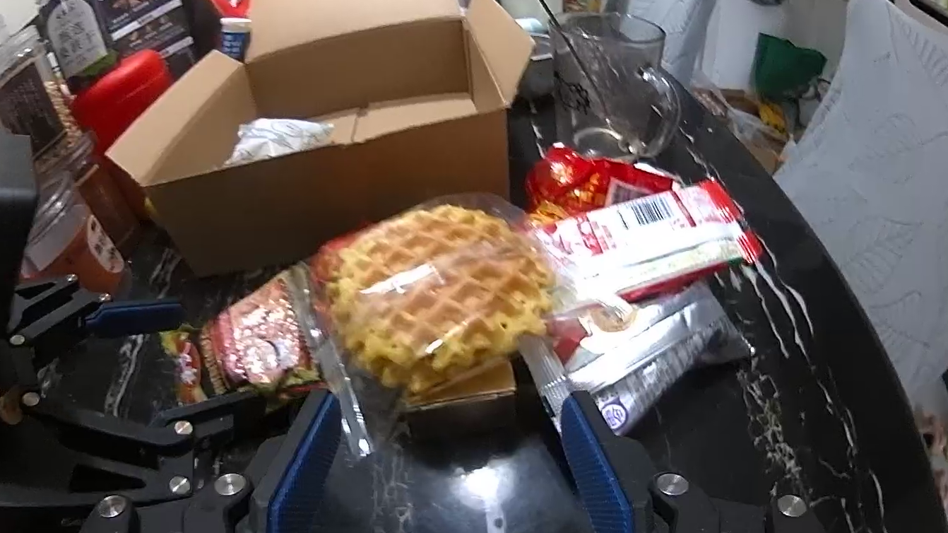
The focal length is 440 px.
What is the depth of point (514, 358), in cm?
17.3
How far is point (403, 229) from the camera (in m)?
0.19
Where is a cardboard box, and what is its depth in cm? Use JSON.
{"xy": [363, 39], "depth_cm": 38.2}
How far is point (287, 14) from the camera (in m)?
0.38
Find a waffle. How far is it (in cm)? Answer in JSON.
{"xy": [434, 294], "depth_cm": 16.0}
